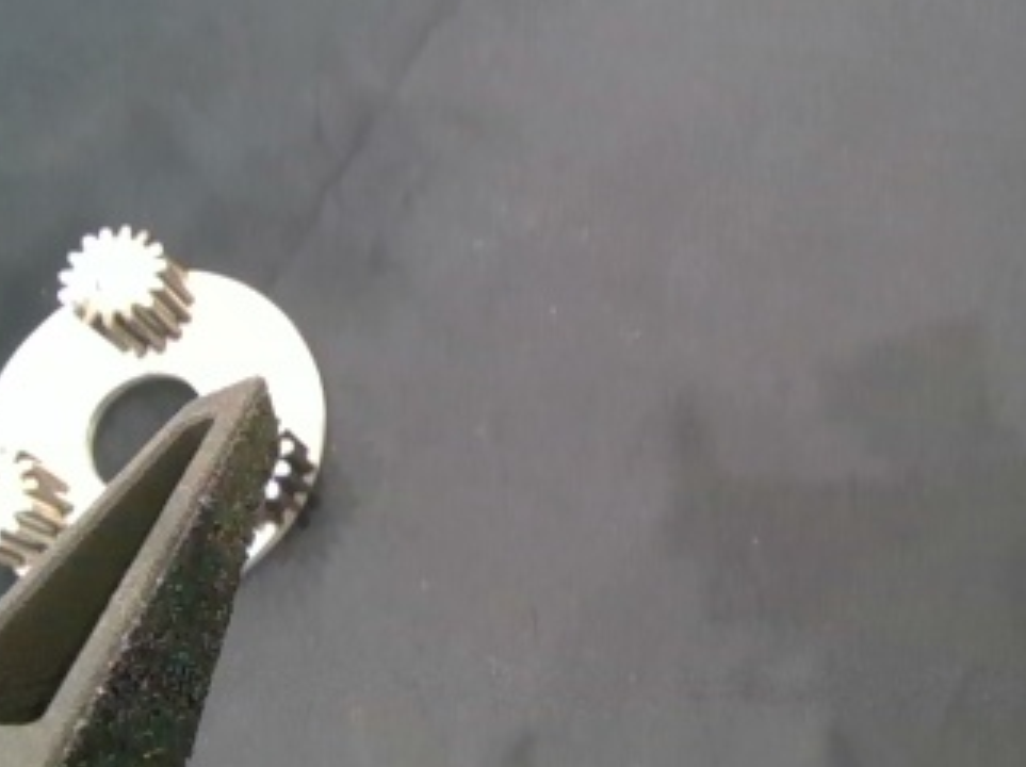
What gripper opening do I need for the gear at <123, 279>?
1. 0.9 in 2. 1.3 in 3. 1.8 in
3
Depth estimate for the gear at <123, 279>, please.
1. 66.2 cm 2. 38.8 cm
2
